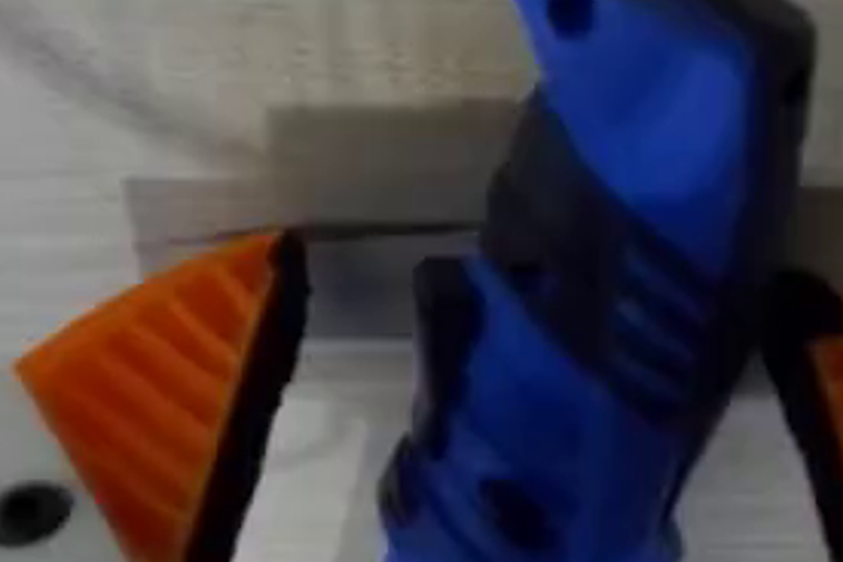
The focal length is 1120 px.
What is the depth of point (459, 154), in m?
0.189
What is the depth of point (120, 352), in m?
0.171
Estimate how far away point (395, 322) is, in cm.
20.8
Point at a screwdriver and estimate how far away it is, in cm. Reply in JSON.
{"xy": [603, 313], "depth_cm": 16.2}
